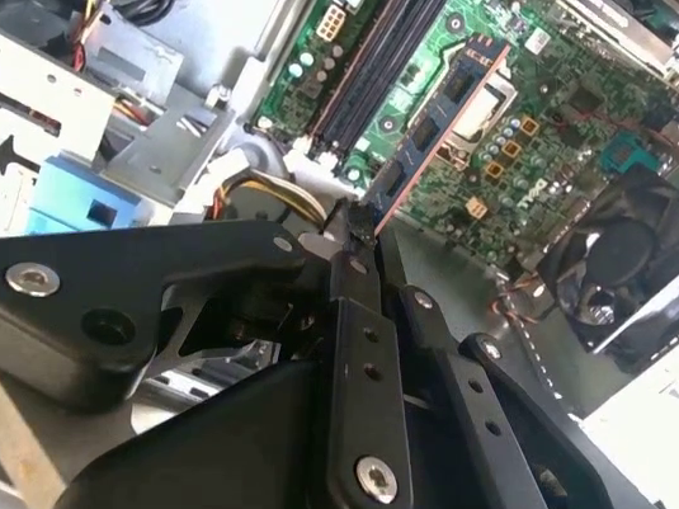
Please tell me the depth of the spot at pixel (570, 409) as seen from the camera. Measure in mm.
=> 289 millimetres
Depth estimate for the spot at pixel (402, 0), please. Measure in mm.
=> 303 millimetres
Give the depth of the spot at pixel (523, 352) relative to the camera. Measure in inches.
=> 12.8 inches
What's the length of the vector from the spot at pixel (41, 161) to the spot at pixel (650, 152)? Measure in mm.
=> 354 millimetres
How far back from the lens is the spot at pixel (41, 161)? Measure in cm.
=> 20.9 centimetres
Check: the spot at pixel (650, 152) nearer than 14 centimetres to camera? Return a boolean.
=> false
